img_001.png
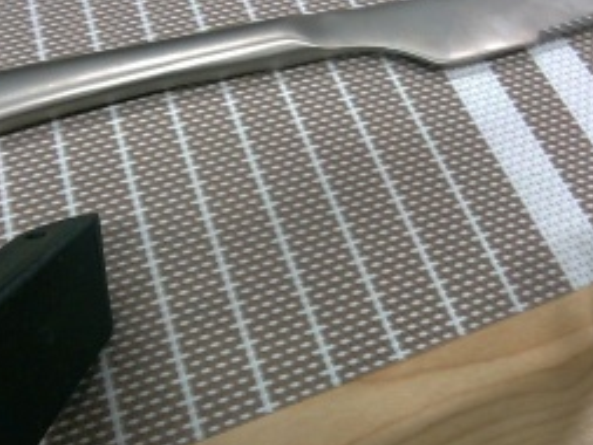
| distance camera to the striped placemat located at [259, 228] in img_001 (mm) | 104 |
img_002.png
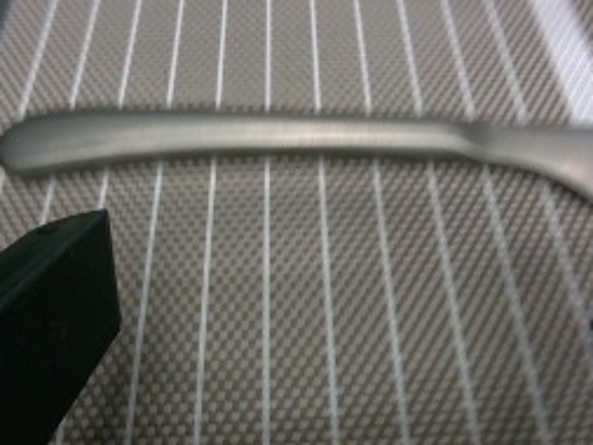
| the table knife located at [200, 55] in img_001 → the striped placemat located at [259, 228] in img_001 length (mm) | 43 |
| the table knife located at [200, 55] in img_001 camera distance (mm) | 114 |
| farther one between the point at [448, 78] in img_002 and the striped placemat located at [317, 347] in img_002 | point at [448, 78] in img_002 |
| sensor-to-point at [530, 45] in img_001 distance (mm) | 121 |
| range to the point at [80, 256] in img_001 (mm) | 77 |
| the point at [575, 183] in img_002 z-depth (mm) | 112 |
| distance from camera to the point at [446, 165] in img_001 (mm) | 109 |
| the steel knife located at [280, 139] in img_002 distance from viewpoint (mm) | 119 |
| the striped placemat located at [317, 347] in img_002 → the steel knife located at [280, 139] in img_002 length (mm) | 48 |
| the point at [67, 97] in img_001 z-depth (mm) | 111 |
